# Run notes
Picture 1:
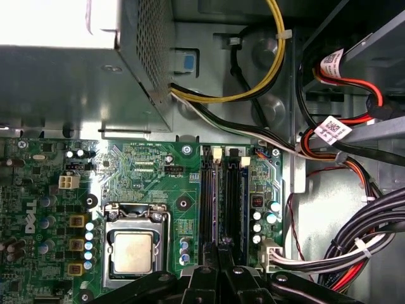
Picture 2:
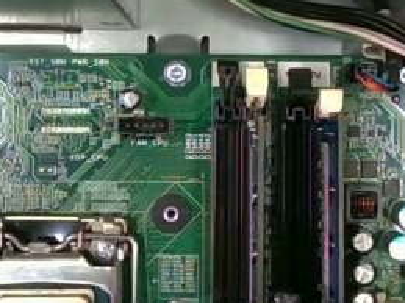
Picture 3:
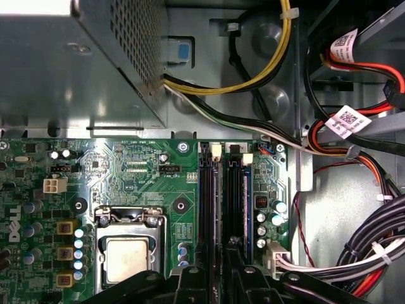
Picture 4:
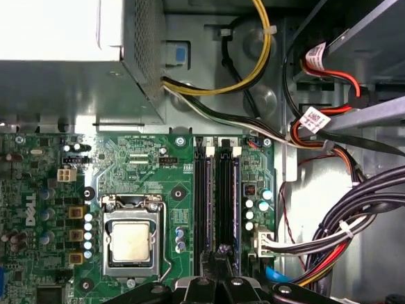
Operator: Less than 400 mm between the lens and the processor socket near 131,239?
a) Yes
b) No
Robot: a
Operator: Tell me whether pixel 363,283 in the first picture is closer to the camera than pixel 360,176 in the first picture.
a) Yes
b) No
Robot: b
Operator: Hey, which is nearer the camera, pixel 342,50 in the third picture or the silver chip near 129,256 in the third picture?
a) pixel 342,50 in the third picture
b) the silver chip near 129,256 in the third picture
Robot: a
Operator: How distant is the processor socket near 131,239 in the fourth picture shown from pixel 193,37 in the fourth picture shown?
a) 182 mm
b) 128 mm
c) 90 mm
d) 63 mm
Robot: a
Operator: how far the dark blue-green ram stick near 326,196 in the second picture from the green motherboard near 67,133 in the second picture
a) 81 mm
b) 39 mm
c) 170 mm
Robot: a
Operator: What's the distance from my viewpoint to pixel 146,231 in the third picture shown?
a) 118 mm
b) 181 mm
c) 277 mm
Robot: b
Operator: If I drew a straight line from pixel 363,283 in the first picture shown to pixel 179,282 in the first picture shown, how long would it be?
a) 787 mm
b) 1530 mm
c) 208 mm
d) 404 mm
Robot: c
